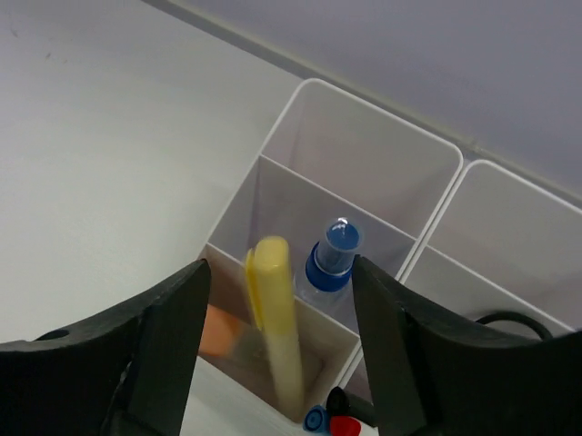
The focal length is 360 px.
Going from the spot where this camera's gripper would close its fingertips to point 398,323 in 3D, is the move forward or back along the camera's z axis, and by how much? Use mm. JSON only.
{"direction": "back", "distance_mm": 63}

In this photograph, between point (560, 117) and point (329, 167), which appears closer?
point (329, 167)

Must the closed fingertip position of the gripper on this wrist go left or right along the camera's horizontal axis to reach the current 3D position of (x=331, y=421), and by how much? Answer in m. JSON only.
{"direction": "right", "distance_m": 0.022}

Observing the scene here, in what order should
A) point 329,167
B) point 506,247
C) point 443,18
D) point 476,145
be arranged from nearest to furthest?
1. point 506,247
2. point 329,167
3. point 443,18
4. point 476,145

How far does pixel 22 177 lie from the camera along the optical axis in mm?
298

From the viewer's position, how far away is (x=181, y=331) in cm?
11.3

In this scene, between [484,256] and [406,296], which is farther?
[484,256]

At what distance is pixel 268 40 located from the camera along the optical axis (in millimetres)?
429

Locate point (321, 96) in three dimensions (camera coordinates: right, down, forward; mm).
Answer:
(16, -70, 203)

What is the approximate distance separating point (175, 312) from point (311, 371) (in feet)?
0.459

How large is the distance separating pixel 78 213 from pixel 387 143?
24.5 cm

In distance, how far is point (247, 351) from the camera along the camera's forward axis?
19.5 cm

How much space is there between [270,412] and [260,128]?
26.6 centimetres

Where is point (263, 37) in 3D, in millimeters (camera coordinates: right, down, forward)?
(-36, -220, 430)

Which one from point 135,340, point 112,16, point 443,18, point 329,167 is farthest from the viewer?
point 112,16

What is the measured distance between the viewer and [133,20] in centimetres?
42.5

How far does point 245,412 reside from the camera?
23.0 centimetres

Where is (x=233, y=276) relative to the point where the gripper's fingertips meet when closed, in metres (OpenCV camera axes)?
(-0.027, 0.011, 0.047)

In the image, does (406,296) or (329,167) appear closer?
(406,296)

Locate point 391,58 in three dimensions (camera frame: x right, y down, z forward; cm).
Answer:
(10.2, -16.7, 36.8)

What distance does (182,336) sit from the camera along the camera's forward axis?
4.46 inches

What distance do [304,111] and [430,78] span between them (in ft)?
0.708

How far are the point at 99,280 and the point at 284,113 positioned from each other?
0.603ft

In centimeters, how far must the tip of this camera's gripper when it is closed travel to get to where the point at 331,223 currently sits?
3.0

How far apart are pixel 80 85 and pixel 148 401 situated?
373 mm

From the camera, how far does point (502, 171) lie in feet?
0.585

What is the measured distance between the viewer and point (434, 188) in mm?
197
